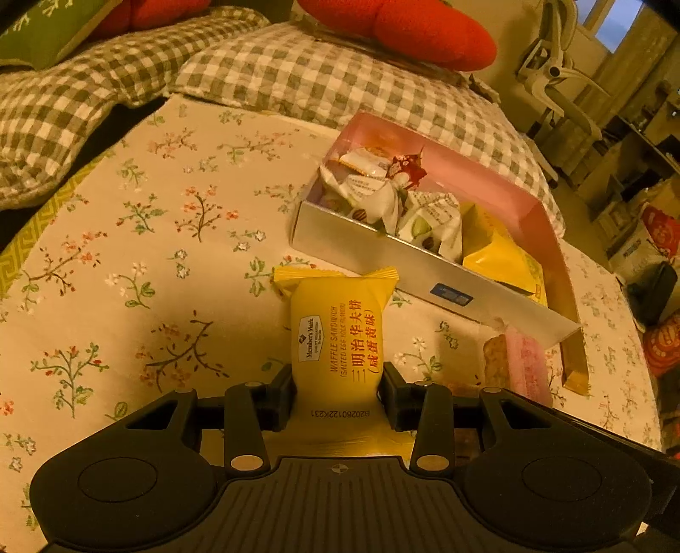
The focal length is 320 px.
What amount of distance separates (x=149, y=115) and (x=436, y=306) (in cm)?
36.2

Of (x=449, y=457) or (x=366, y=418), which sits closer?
(x=449, y=457)

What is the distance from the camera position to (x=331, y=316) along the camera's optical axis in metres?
0.142

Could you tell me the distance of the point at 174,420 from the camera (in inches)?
2.82

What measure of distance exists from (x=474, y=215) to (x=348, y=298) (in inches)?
6.59

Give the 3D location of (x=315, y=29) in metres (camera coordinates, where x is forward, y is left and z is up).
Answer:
(0.363, 0.038, 0.407)

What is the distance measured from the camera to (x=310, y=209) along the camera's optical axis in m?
0.200

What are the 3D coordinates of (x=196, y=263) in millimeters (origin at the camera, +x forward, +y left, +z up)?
(198, 97, 20)

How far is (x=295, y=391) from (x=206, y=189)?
0.628 ft

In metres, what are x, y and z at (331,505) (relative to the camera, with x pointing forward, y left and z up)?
(0.049, 0.002, -0.039)

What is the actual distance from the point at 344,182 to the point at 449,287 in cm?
10.6

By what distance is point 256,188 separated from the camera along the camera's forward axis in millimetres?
254

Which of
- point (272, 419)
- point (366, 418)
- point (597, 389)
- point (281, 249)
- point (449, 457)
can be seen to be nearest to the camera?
point (449, 457)

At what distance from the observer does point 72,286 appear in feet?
0.510

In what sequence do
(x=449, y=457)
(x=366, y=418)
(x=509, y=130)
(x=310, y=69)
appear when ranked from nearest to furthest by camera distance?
(x=449, y=457)
(x=366, y=418)
(x=310, y=69)
(x=509, y=130)

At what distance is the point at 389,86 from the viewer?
330mm

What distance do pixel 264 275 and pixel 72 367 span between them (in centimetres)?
14.2

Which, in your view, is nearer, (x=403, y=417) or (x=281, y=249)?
(x=403, y=417)

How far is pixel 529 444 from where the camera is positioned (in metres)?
0.060

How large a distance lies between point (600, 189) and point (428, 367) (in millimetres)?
2358

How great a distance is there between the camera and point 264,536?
40 mm

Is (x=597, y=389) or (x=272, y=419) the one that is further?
(x=597, y=389)

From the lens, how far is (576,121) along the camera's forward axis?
42.02 inches
